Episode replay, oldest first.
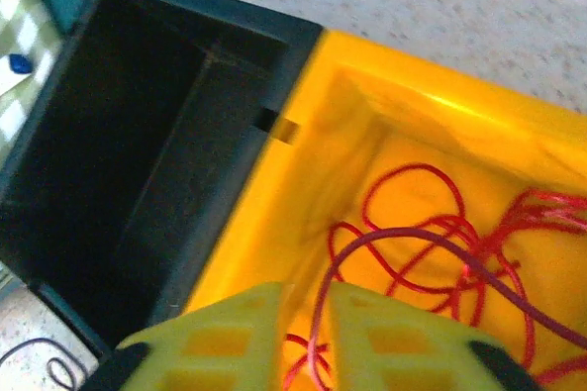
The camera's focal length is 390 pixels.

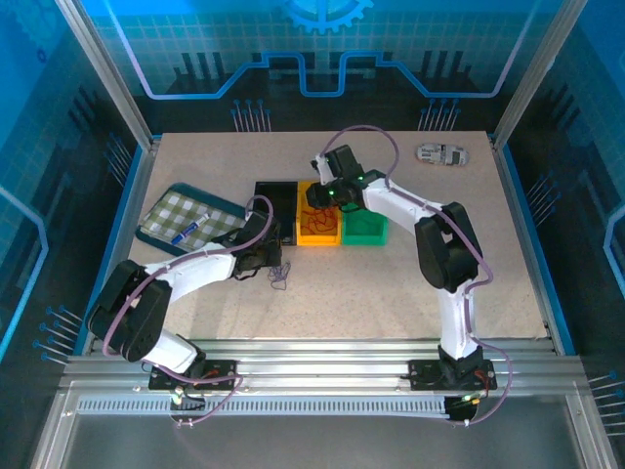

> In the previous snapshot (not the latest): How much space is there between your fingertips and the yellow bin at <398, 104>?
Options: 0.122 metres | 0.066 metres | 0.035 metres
0.066 metres
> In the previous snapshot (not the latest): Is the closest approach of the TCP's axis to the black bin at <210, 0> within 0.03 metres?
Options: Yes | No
No
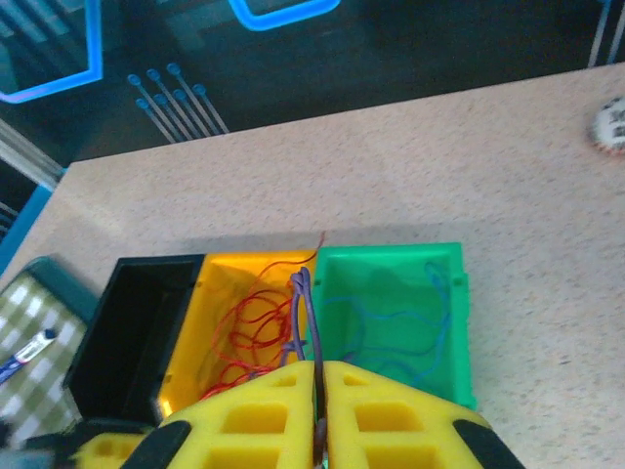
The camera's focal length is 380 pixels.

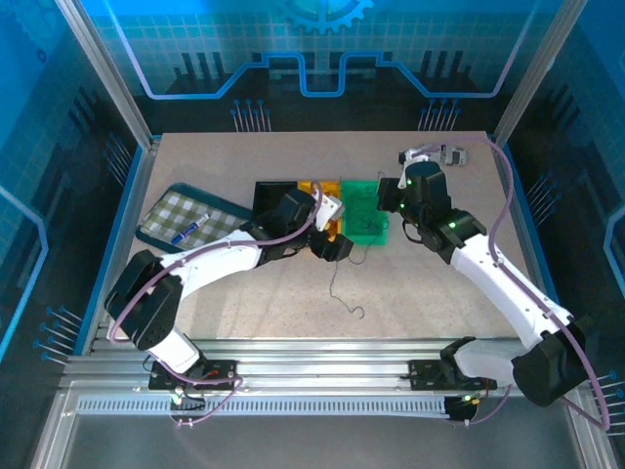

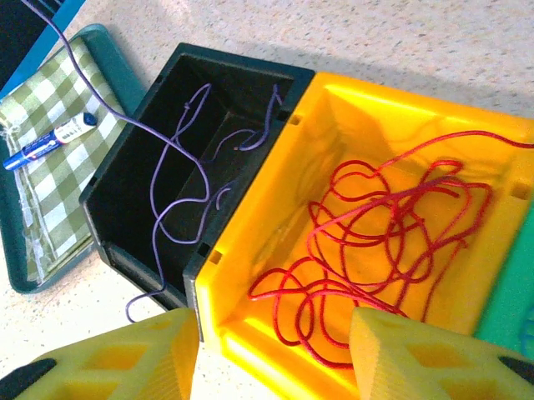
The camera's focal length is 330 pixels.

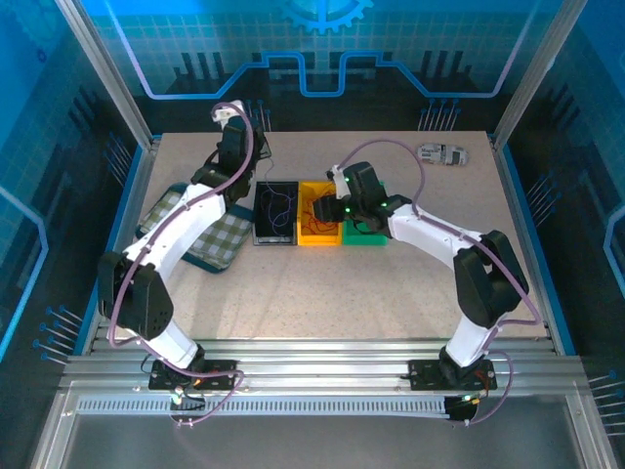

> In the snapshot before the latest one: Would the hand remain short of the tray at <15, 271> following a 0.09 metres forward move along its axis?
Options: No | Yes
Yes
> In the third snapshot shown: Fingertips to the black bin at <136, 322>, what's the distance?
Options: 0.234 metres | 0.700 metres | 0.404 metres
0.404 metres
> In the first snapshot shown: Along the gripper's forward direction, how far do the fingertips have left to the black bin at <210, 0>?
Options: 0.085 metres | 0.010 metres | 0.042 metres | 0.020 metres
0.085 metres
